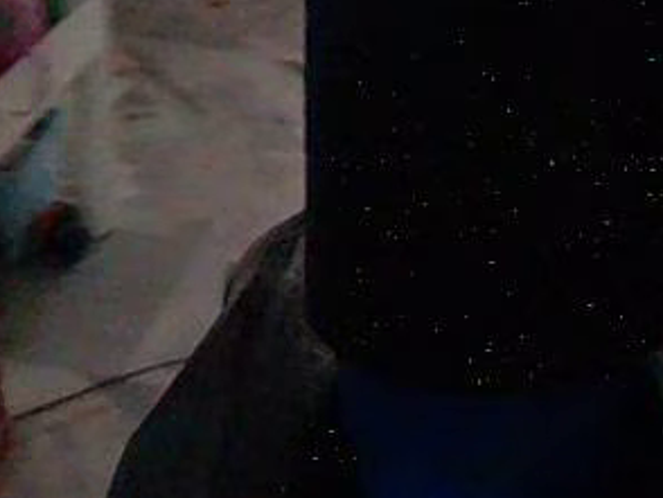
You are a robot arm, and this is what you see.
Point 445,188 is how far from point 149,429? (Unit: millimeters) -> ~28 millimeters
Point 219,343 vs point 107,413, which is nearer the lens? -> point 219,343
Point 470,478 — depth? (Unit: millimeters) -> ~66 millimeters
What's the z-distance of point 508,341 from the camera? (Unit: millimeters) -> ~62 millimeters
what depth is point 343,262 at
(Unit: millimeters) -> ~62 millimeters
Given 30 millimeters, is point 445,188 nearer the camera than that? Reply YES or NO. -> NO
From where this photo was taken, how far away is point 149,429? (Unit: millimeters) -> ~67 millimeters
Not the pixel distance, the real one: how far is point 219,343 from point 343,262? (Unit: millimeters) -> ~12 millimeters
